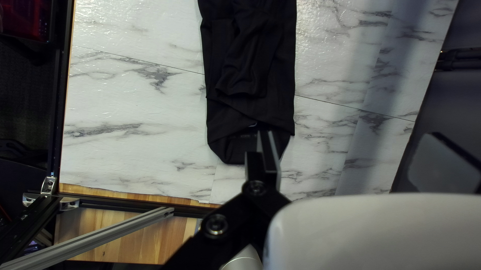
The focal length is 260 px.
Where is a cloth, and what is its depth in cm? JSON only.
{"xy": [248, 26], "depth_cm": 47.8}
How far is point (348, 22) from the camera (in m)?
0.559
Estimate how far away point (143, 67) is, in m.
0.506
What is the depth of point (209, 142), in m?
0.554
